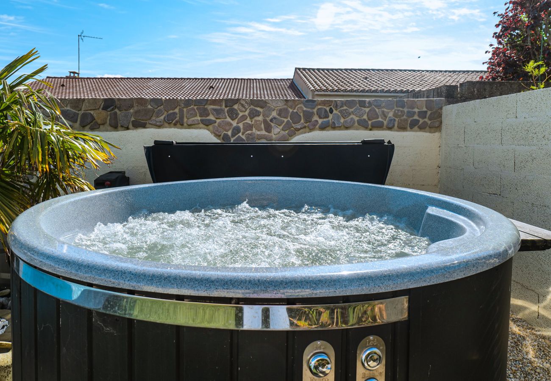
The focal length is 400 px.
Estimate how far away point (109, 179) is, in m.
3.900
